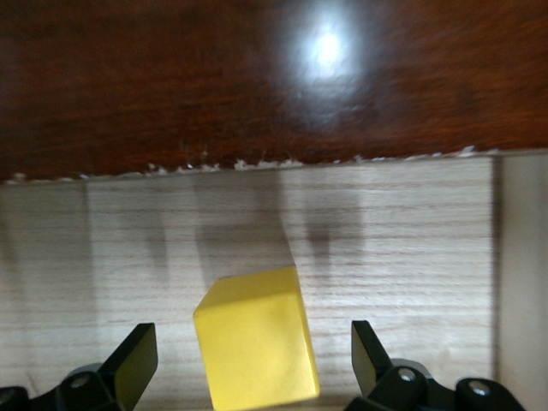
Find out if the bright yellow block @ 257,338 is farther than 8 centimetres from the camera Yes
